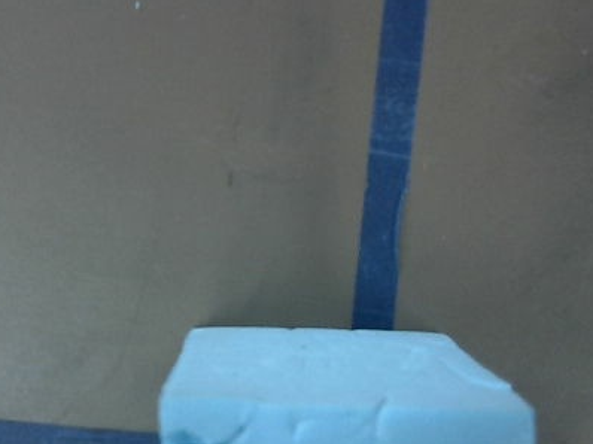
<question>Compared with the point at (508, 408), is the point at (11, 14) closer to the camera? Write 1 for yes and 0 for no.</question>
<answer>0</answer>
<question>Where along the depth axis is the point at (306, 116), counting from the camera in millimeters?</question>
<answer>163</answer>
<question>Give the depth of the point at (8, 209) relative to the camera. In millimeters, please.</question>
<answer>161</answer>
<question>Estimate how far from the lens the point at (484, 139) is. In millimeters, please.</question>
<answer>165</answer>
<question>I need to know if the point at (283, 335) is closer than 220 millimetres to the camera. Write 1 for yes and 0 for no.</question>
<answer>1</answer>
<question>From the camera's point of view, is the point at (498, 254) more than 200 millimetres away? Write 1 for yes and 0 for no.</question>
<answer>0</answer>
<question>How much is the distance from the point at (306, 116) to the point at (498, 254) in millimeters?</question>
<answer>56</answer>
